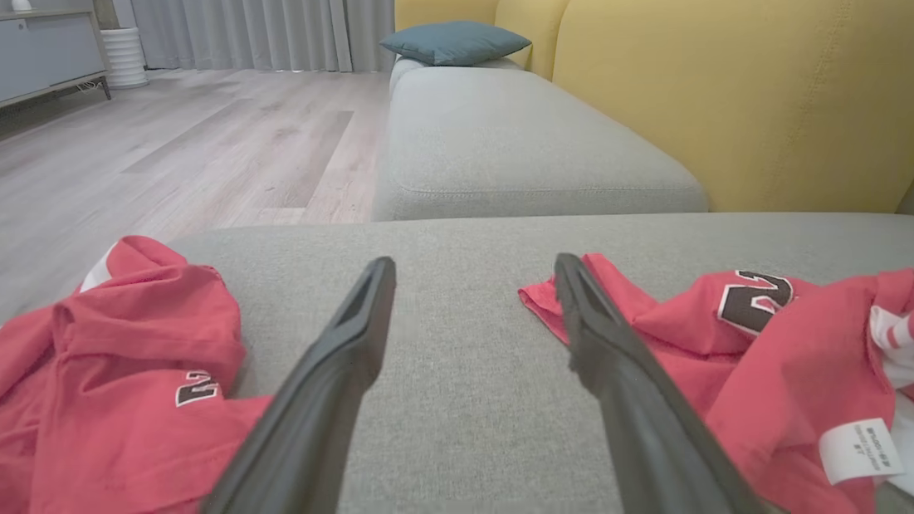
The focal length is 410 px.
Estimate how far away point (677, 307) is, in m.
0.26
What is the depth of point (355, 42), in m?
3.44
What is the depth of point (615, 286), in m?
0.28
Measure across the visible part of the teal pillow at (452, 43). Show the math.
Real size ~ 65.8 cm
Opposite edges: (380, 43), (530, 43)
Size in the image = 530 - 380 = 150 px
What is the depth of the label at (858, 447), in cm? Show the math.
Real size ~ 2.5 cm
Opposite edges: (853, 421), (864, 476)
Size in the image = sqrt((864 - 853)**2 + (476 - 421)**2) = 56 px
Distance from the camera = focal length * real size / size in the image = 410 * 2.5 / 56 = 18.3 cm
